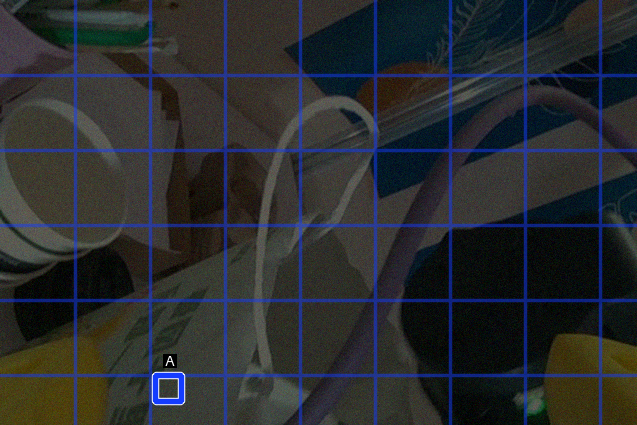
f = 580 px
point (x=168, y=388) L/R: left
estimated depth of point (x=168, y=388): 21.0 cm
